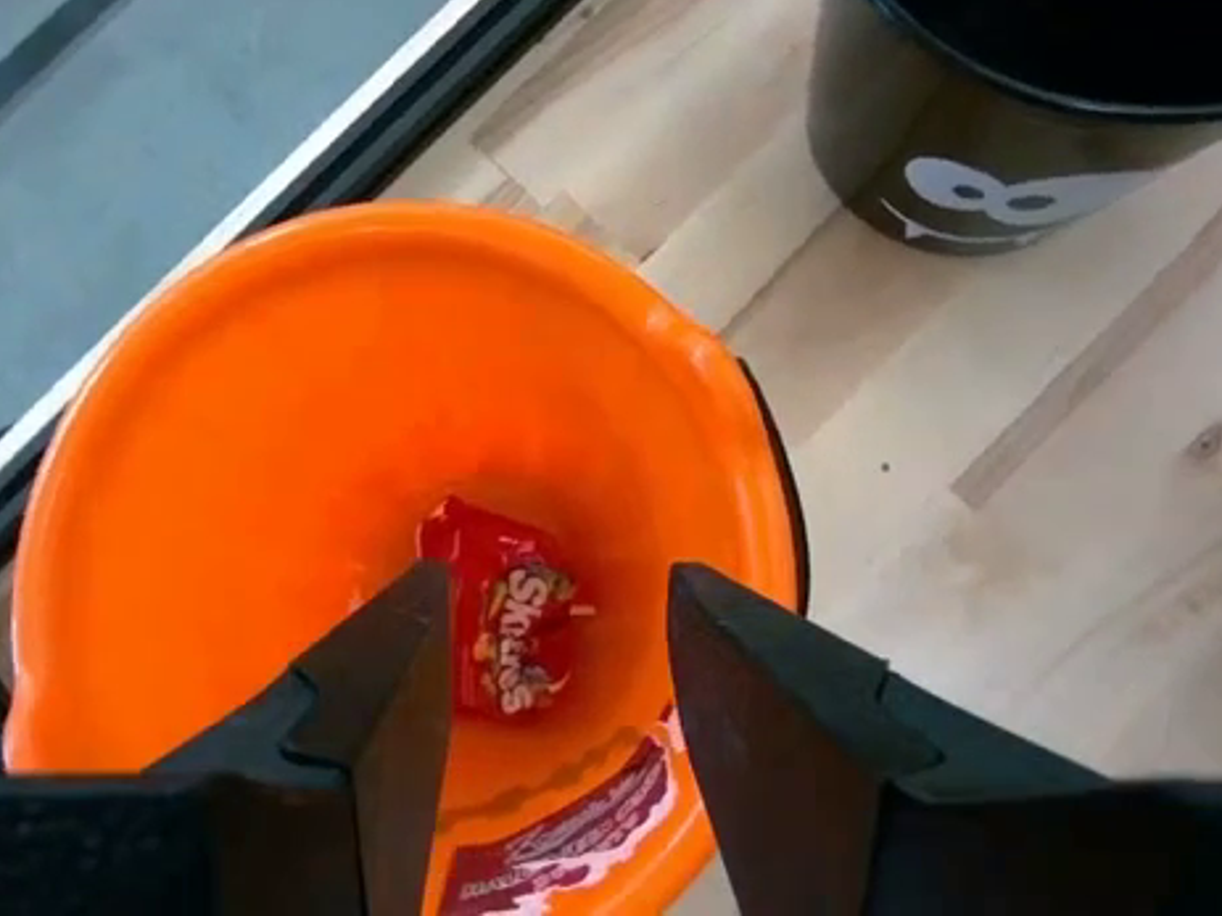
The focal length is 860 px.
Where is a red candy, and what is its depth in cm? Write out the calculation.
Location: (515, 589)
Edge pixels: (487, 514), (537, 708)
Size in pixels = sqrt((537 - 487)**2 + (708 - 514)**2) = 200 px
Physical size ~ 6.6 cm
Depth = focal length * physical size / size in pixels = 860 * 6.6 / 200 = 28.4 cm
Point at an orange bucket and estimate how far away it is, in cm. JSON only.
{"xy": [410, 352], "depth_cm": 24.0}
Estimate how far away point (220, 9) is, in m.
1.38
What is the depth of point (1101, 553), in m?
0.28
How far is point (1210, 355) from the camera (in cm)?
28.4
